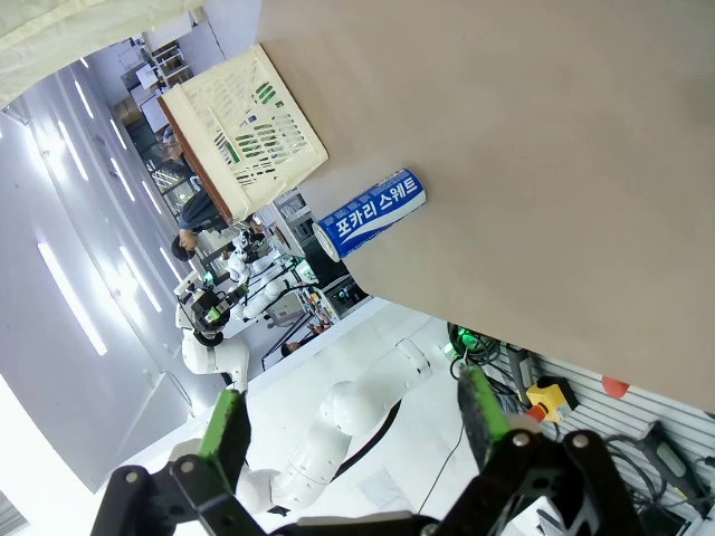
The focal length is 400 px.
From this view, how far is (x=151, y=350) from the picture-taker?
4.325 meters

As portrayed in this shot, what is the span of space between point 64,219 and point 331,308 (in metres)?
3.414

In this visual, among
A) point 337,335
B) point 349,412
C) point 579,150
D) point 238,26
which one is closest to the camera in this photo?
point 579,150

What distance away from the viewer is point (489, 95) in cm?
28.5

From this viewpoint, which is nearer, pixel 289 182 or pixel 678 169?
pixel 678 169

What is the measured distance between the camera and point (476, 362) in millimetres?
888

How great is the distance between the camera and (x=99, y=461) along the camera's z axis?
2066 mm

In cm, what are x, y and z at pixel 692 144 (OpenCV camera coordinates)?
(18.5, -7.2, 15.7)

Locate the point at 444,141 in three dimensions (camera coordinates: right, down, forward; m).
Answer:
(0.086, -0.134, 0.380)

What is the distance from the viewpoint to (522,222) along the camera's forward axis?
0.348 meters

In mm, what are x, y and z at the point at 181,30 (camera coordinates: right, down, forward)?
(-1911, -2662, 3498)

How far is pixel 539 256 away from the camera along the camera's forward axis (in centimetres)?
35.0

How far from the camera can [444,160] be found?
40.1 centimetres

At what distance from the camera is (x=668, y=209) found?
0.643 feet

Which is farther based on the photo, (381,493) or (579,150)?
(381,493)

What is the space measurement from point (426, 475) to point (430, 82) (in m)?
2.390

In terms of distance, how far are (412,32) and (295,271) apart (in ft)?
10.287

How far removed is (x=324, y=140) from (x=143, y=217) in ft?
21.259

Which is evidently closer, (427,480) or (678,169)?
(678,169)

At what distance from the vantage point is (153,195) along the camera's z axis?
6.229 metres

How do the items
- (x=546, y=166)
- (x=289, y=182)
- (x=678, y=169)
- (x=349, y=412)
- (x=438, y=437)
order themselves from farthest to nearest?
1. (x=438, y=437)
2. (x=349, y=412)
3. (x=289, y=182)
4. (x=546, y=166)
5. (x=678, y=169)

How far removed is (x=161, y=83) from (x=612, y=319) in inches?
269.26

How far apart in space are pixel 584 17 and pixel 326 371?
193.0 cm
